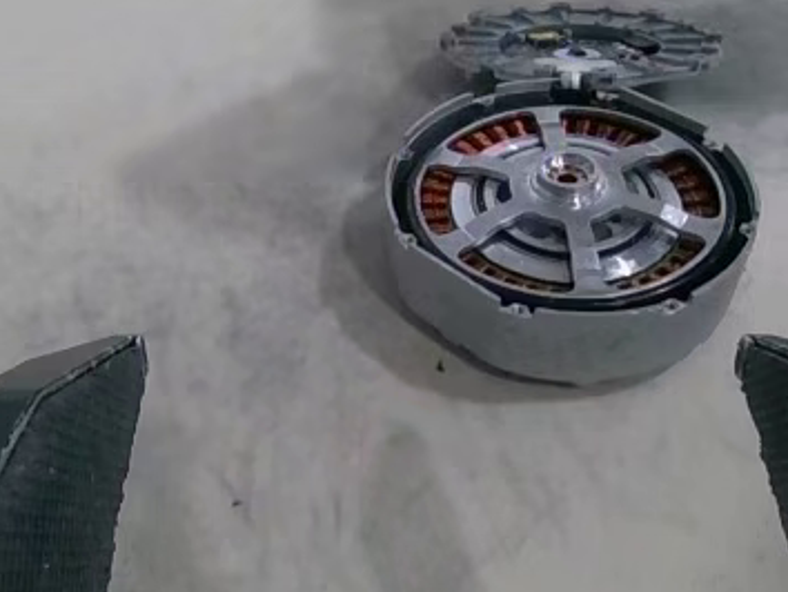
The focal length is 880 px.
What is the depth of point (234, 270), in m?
0.241
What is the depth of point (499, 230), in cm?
21.2
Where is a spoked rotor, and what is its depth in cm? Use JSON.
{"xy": [564, 190], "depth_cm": 21.4}
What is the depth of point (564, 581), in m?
0.173
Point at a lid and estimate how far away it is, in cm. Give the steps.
Location: (584, 43)
Endpoints: (441, 39), (719, 51)
Apparent size = √((719 - 441)² + (51 - 39)²) = 278 px
Real size ≈ 9.1 cm
Depth = focal length × real size / apparent size = 880 × 9.1 / 278 = 28.8 cm
